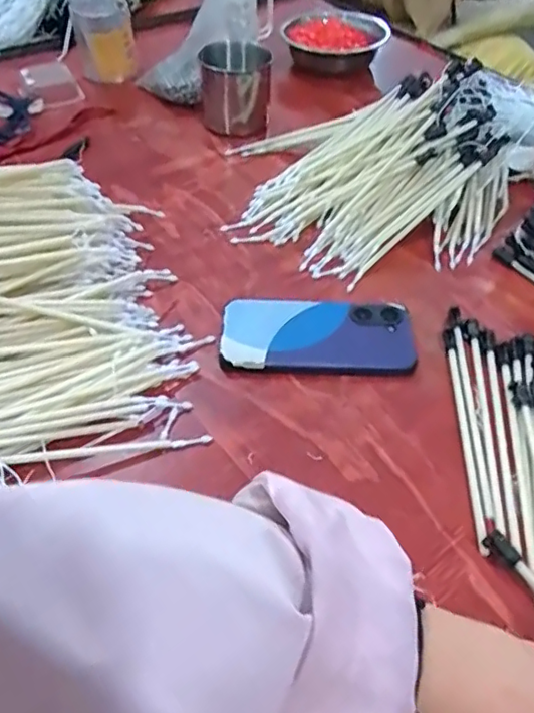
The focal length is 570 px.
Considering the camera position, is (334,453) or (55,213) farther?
(55,213)

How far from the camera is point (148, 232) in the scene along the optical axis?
616 mm

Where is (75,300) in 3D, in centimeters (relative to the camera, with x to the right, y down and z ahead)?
(-16.2, -4.7, 48.3)

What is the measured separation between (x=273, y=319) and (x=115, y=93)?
1.736ft

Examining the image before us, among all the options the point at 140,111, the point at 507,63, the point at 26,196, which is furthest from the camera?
the point at 507,63

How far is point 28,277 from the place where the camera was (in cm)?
47.4

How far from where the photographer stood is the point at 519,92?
2.177 feet

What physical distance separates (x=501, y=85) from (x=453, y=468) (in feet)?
1.58

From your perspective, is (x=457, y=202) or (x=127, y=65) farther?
(x=127, y=65)

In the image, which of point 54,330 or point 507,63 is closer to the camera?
point 54,330

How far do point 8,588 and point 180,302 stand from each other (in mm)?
391

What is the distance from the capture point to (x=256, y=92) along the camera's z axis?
0.74 metres

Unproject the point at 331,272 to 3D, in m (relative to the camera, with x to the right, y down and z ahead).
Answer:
(0.064, -0.083, 0.565)

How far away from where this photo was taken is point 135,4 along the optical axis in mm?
1056

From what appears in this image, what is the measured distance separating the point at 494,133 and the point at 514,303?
0.21m

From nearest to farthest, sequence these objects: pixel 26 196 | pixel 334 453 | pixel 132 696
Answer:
1. pixel 132 696
2. pixel 334 453
3. pixel 26 196

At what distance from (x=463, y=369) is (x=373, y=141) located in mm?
291

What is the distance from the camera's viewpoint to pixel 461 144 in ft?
2.02

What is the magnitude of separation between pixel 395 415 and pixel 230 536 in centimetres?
27.3

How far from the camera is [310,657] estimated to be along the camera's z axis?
20.2 cm

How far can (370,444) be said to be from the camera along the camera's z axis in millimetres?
430

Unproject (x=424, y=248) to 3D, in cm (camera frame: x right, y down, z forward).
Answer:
(16.1, -11.0, 58.2)

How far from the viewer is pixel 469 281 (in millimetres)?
567
